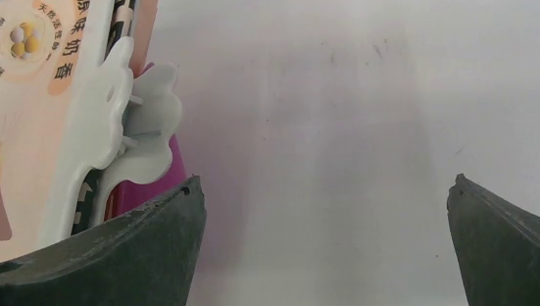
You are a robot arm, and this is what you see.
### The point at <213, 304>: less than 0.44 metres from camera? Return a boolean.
true

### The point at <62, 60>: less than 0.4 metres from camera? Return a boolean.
true

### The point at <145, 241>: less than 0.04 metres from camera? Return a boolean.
false

